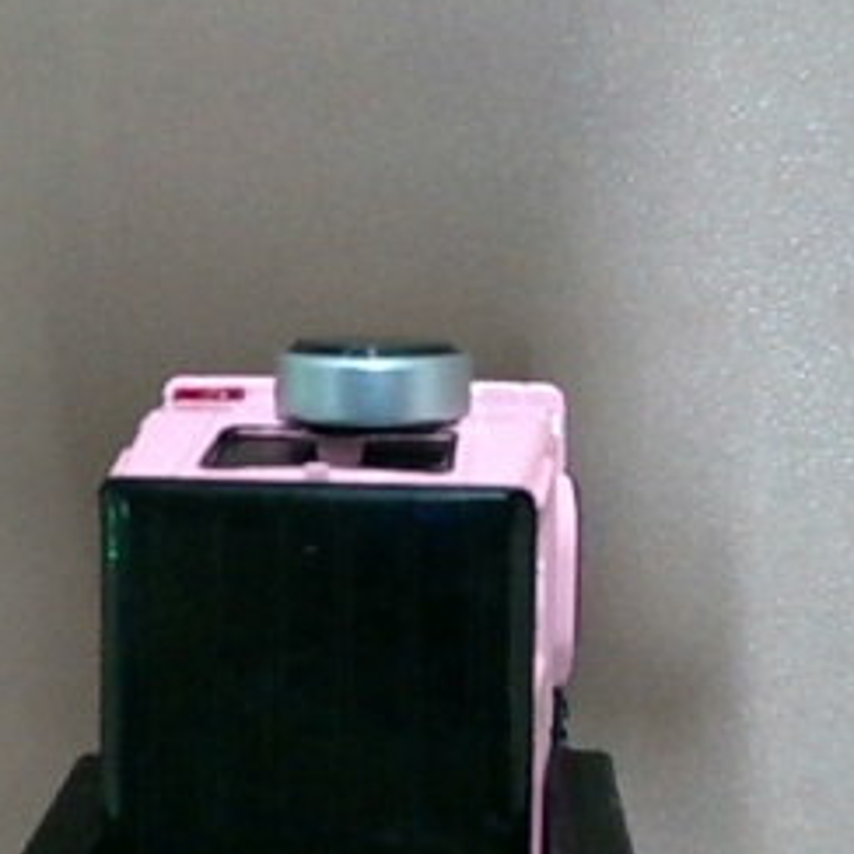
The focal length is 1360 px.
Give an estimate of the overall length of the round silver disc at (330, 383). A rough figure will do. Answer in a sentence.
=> I'd guess 2 cm.
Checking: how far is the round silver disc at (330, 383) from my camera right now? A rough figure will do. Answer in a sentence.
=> It's 13 cm away.
